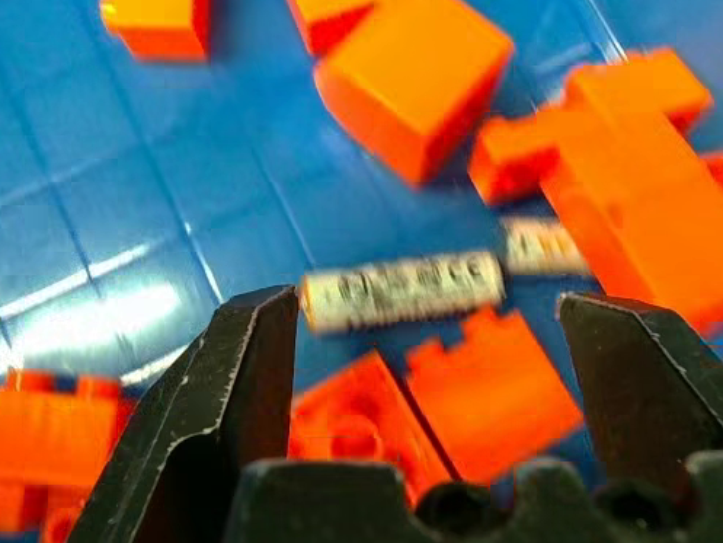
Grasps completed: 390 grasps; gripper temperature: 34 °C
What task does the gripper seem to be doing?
It seems to be reaching down to pick up a small item from among the bricks.

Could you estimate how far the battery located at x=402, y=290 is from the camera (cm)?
13.1 centimeters

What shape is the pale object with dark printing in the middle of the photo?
It is shaped like a short cylinder.

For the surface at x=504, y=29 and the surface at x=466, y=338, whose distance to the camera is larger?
the surface at x=504, y=29

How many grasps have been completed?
390 grasps

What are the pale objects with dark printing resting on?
They are resting on a shiny blue surface.

